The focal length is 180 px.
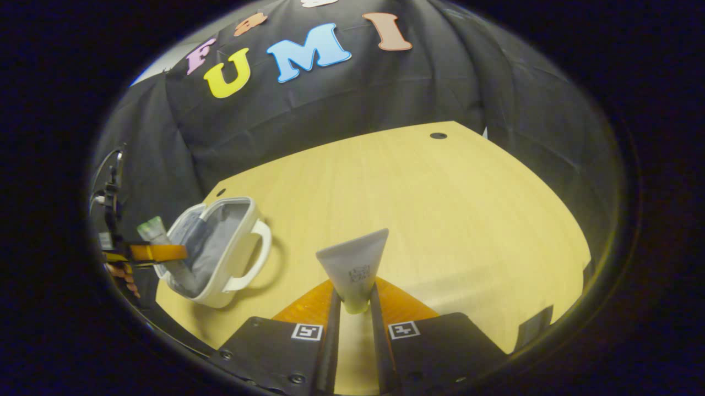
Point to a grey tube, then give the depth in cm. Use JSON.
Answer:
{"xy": [355, 264], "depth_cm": 9.0}

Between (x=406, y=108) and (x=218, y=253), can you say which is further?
(x=406, y=108)

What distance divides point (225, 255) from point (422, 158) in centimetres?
46.7

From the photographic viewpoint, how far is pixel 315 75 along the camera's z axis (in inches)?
19.81

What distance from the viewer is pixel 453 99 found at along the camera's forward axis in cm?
52.8

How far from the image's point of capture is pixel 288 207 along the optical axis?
378 millimetres

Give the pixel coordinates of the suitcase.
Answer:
[220, 253]

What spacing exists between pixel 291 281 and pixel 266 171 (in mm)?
494

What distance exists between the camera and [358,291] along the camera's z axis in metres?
0.106

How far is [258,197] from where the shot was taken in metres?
0.453

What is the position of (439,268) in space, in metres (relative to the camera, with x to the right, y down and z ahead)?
(0.111, 0.098, 0.195)

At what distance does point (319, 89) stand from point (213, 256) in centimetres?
73.7

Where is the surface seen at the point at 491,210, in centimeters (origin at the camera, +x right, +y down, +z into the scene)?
(23.2, 1.4, 22.9)

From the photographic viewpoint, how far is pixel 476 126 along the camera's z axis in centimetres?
59.2

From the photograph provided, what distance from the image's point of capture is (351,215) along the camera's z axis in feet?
1.025

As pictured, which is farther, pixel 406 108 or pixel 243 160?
pixel 243 160

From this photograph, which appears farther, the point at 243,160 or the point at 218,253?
the point at 243,160

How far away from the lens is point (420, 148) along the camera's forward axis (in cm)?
42.9

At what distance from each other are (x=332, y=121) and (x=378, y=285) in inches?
28.13
